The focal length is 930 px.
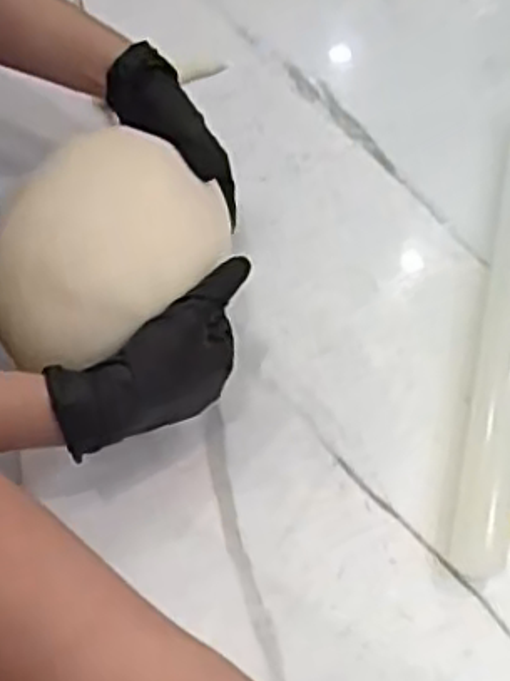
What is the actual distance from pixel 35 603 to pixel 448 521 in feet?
1.192

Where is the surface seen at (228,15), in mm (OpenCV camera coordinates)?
(-26, -298, 878)

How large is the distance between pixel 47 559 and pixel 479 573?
0.354 metres

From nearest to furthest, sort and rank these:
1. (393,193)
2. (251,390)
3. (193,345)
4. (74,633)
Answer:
(74,633), (193,345), (251,390), (393,193)

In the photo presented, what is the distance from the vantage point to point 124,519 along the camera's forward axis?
1.954ft

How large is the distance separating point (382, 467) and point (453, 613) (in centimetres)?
10.6

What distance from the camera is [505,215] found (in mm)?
759

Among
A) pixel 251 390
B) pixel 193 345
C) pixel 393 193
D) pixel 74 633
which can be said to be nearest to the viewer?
pixel 74 633

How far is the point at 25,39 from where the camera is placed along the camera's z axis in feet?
2.301

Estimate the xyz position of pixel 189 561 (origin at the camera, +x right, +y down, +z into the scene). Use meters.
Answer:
(-0.042, 0.140, 0.584)

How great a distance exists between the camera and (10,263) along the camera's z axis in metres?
0.589

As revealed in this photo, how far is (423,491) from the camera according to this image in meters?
0.638

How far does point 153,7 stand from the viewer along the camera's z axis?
894 millimetres

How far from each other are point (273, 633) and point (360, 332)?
24.3cm

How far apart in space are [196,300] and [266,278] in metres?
0.161

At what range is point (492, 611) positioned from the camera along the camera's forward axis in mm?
605

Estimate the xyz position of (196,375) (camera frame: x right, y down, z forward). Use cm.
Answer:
(-3.7, 2.3, 58.9)

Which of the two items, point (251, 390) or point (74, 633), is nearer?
point (74, 633)

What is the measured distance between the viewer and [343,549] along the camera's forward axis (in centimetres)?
61.2

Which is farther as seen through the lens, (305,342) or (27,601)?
(305,342)

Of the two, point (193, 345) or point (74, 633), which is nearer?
point (74, 633)

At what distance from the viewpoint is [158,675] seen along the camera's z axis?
328mm

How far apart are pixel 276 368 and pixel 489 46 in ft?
1.330
